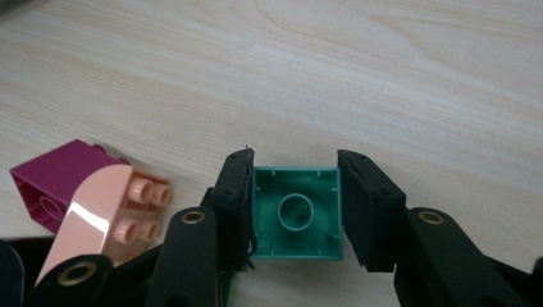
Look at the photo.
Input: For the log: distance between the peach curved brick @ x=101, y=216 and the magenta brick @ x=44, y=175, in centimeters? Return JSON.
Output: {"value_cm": 3.4}
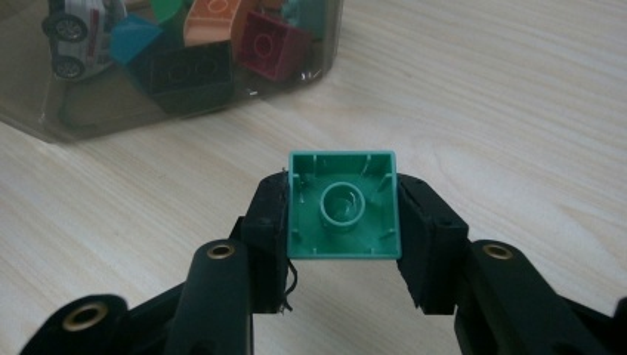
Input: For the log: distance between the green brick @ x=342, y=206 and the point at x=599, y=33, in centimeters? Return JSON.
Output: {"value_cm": 23.8}
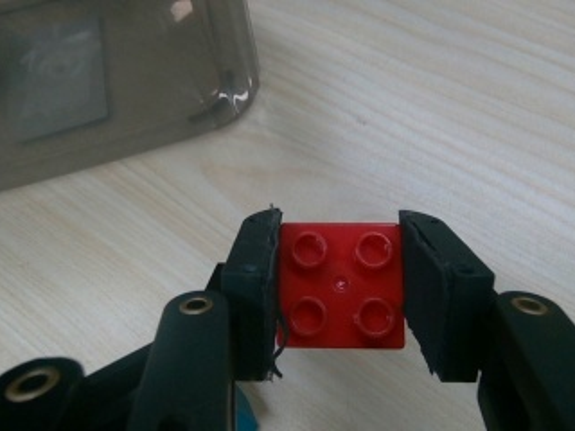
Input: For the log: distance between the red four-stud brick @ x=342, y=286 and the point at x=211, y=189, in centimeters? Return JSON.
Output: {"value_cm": 10.0}
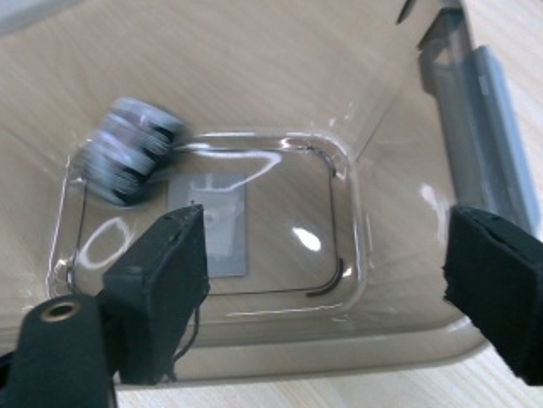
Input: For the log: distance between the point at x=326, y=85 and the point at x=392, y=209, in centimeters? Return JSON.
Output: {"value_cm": 10.9}
